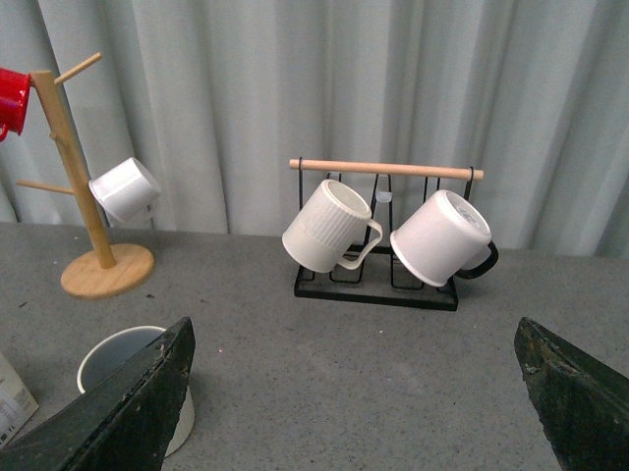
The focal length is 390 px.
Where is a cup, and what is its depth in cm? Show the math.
Pixel: (335, 218)
Edge pixels: (307, 268), (361, 198)
Apparent span = √((361 − 307)² + (268 − 198)²) = 88 px
Actual span ≈ 11.2 cm
Depth = focal length × actual span ÷ apparent span = 390 × 11.2 ÷ 88 = 49.6 cm
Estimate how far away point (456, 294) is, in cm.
53.2
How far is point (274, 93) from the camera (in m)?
0.56
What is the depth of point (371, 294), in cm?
54.6
